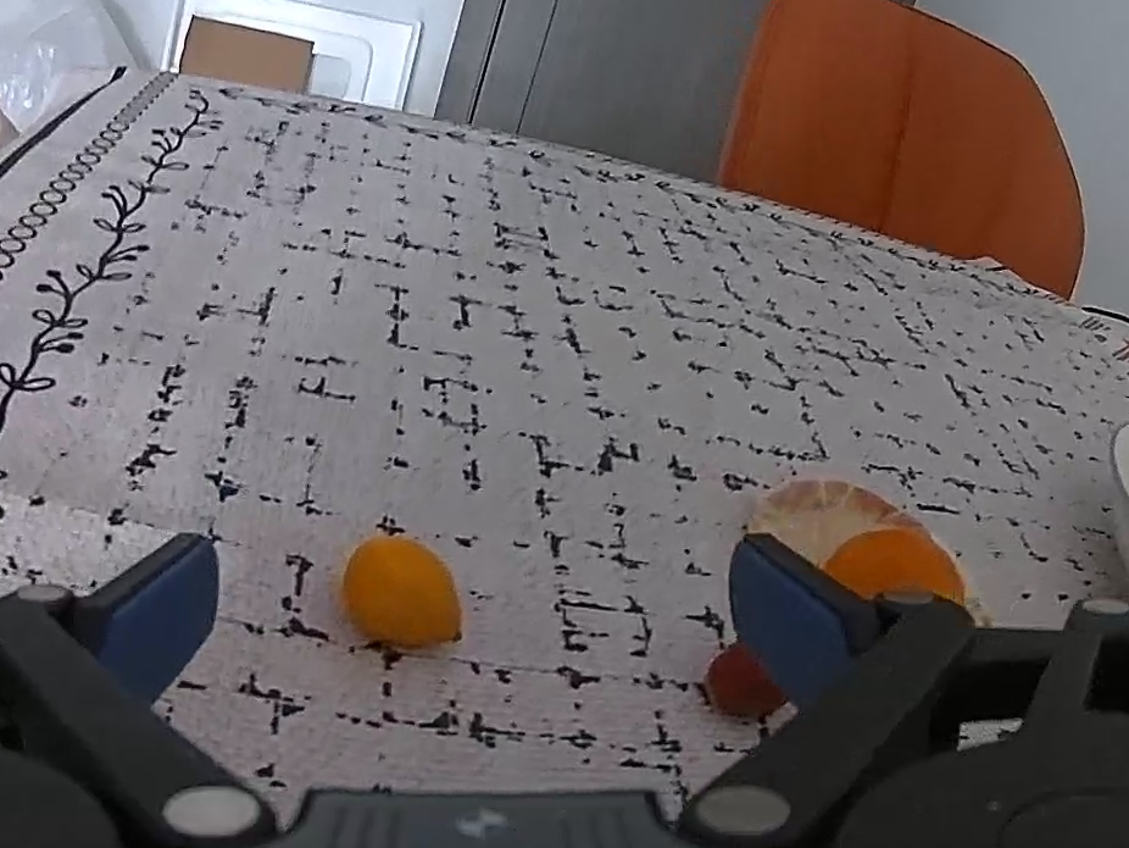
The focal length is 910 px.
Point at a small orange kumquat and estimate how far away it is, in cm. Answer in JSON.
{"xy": [404, 591], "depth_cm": 19.2}
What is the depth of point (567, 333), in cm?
33.6
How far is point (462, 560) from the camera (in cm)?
22.6
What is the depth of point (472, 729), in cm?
18.3
